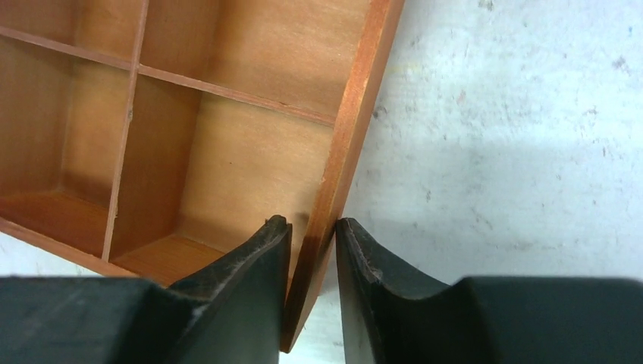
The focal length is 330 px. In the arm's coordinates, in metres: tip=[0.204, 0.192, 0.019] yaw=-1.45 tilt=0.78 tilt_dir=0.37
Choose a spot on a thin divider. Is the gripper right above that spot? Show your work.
Thin divider: pixel (180, 80)
Spot straight below the gripper: (312, 221)
Error right in the picture ≈ -0.051 m
Error up in the picture ≈ 0.062 m
Picture right, in the arm's axes = (cos(yaw), sin(yaw)) = (cos(-1.45), sin(-1.45)) = (0.121, -0.993)
Picture up, in the arm's axes = (-sin(yaw), cos(yaw)) = (0.993, 0.121)
Move = error right * picture right + error up * picture up = -0.051 * (0.121, -0.993) + 0.062 * (0.993, 0.121) = (0.055, 0.058) m
New position = tip + move = (0.204, 0.192) + (0.055, 0.058) = (0.259, 0.250) m
Distance to move = sqrt(0.055^2 + 0.058^2) = 0.080 m
Lined up (within 0.02 m)? 0.080 >= 0.02, so no
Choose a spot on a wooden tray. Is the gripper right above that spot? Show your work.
Wooden tray: pixel (186, 108)
Spot straight below the gripper: (312, 221)
Error right in the picture ≈ -0.065 m
Error up in the picture ≈ 0.052 m
Picture right, in the arm's axes = (cos(yaw), sin(yaw)) = (cos(-1.45), sin(-1.45)) = (0.121, -0.993)
Picture up, in the arm's axes = (-sin(yaw), cos(yaw)) = (0.993, 0.121)
Move = error right * picture right + error up * picture up = -0.065 * (0.121, -0.993) + 0.052 * (0.993, 0.121) = (0.044, 0.071) m
New position = tip + move = (0.204, 0.192) + (0.044, 0.071) = (0.248, 0.263) m
Distance to move = sqrt(0.044^2 + 0.071^2) = 0.084 m
Lined up (within 0.02 m)? 0.084 >= 0.02, so no
